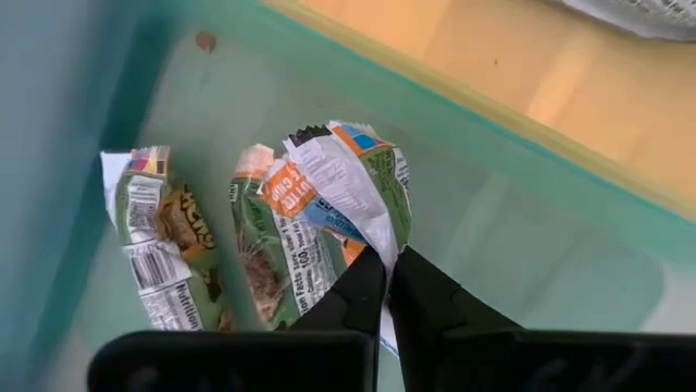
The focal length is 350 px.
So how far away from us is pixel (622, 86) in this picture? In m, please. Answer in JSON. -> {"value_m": 0.141}
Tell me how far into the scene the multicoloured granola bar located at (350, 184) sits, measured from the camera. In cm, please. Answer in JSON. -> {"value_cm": 9.8}
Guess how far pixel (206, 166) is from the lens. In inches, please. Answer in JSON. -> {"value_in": 6.3}
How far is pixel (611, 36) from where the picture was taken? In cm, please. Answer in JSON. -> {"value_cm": 13.9}
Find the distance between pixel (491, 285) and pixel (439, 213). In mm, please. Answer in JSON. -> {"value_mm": 40}
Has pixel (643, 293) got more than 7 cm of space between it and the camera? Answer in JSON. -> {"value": true}
